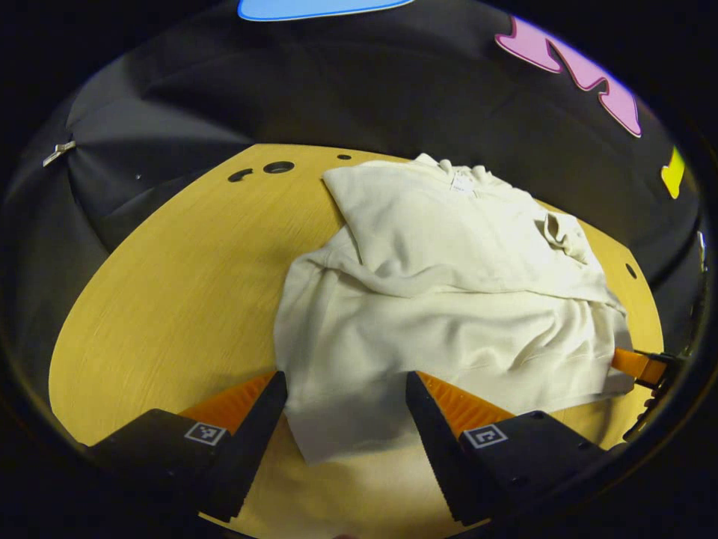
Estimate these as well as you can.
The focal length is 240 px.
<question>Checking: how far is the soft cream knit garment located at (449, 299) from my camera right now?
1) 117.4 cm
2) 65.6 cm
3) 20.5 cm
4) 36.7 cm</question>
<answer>3</answer>
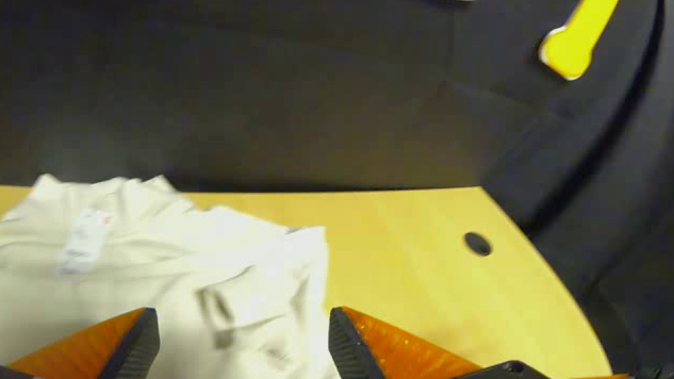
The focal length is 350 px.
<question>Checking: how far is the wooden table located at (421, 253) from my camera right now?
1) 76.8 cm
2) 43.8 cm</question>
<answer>2</answer>
